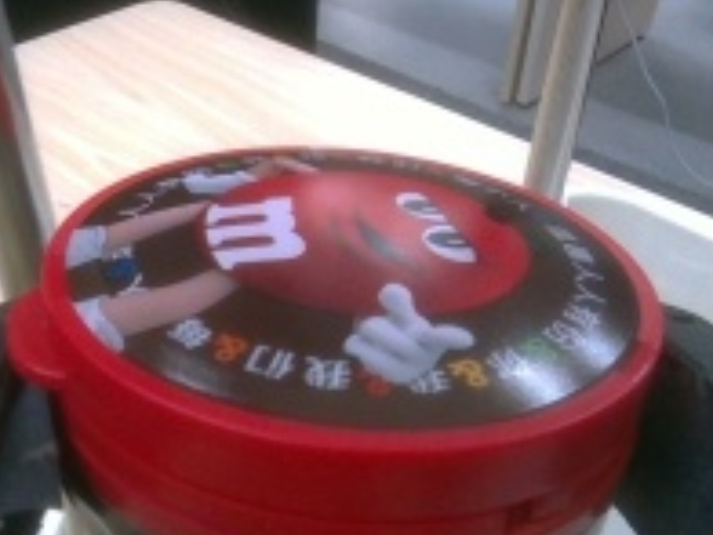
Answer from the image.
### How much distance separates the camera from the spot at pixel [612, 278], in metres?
The spot at pixel [612, 278] sits about 0.088 meters away.

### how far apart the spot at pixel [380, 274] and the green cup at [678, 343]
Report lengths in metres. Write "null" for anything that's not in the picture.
null

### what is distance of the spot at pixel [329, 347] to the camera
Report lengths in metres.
That's 0.069 meters.

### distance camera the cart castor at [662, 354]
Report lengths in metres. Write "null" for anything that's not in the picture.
null

